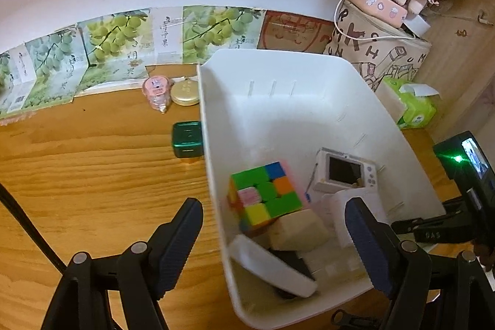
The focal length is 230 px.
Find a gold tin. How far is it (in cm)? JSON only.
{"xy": [186, 92], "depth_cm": 32.2}
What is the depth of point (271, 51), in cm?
30.6
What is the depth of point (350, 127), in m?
0.354
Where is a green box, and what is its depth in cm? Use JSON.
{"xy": [186, 139], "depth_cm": 24.0}
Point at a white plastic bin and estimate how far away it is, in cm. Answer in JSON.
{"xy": [282, 87], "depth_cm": 36.7}
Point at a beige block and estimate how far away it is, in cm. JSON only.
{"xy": [299, 230], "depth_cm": 18.3}
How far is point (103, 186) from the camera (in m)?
0.216
